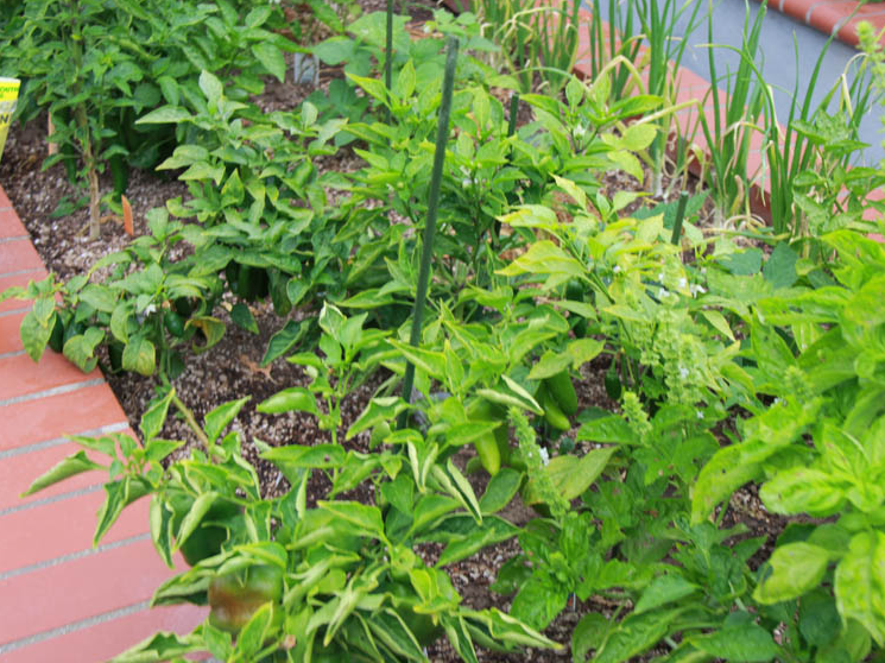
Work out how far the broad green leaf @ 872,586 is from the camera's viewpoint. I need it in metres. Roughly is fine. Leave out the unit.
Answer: 1.45
